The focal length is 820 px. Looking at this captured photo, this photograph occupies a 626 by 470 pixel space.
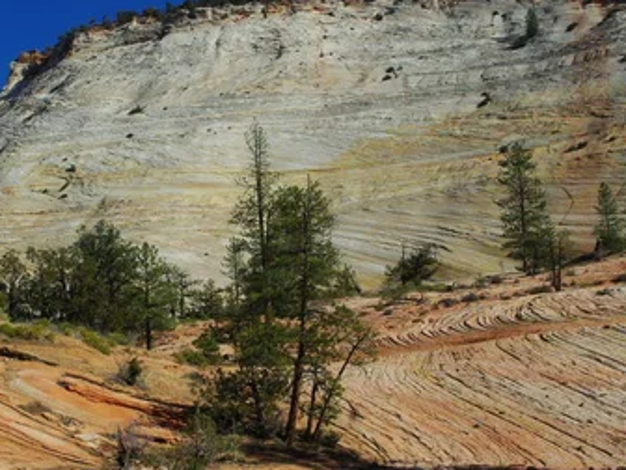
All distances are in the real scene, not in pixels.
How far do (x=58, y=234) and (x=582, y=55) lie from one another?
5082 centimetres

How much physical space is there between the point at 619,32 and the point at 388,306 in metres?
53.8

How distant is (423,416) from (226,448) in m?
6.46

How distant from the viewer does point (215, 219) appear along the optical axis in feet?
202

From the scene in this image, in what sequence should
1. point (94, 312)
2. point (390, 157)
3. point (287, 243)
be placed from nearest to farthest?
point (287, 243) → point (94, 312) → point (390, 157)

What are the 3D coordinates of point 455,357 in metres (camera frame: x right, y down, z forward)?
(4.68, 4.01, 27.88)

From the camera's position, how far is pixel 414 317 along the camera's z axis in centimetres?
3549

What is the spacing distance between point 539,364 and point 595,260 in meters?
20.9

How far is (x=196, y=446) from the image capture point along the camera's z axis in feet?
57.0

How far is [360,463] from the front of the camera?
19788 mm

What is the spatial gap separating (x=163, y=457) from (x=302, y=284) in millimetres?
5495

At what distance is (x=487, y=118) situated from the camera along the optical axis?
72.4m

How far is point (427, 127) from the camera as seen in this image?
72.9 m

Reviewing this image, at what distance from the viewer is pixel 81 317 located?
38.1 meters

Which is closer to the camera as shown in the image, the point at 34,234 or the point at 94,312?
the point at 94,312

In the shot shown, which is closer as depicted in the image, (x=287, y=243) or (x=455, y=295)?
(x=287, y=243)

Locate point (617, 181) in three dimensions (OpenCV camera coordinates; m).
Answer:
(22.21, -3.94, 61.82)

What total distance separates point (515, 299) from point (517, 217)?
14.3m

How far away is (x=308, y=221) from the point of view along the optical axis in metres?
20.8

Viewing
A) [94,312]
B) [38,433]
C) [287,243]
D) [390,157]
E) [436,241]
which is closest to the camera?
[38,433]

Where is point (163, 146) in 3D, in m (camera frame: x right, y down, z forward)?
(-13.14, -7.74, 71.24)

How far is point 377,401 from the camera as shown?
24.4m

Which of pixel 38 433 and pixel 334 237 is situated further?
pixel 334 237
